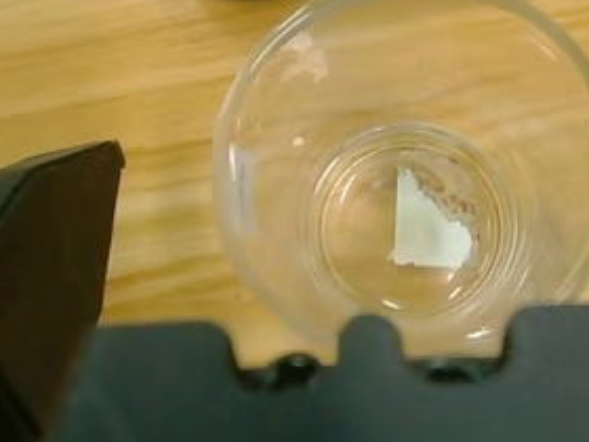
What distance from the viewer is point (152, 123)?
8.16 inches

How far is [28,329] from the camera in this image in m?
0.09

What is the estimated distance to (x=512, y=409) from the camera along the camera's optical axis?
0.05 metres

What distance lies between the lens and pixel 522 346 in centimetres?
5.5

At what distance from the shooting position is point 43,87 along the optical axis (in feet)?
0.71

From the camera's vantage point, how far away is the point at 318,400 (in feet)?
0.17

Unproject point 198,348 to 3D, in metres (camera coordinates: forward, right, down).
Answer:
(0.059, -0.009, 0.012)

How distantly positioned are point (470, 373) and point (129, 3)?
7.78 inches

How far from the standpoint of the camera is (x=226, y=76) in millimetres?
206

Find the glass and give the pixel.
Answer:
(413,150)

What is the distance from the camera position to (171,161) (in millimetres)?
204

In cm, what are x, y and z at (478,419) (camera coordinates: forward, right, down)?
(4.9, 1.5, 1.6)
